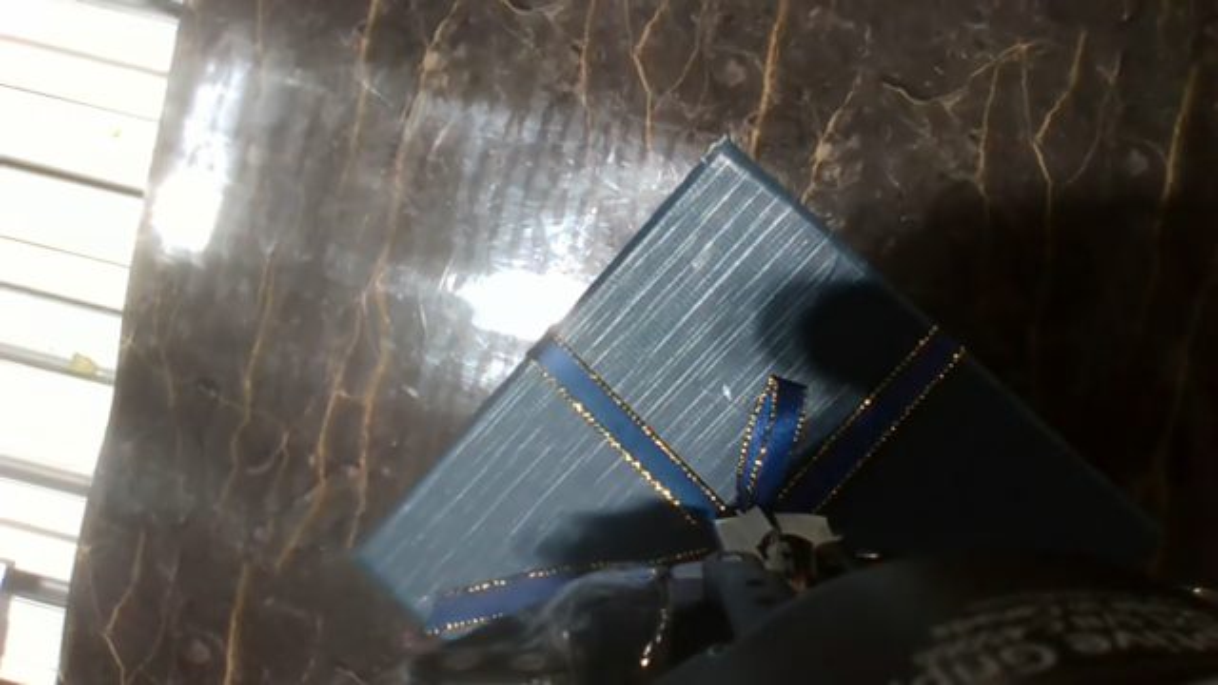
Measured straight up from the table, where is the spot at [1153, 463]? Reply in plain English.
Its height is 0.0 centimetres.
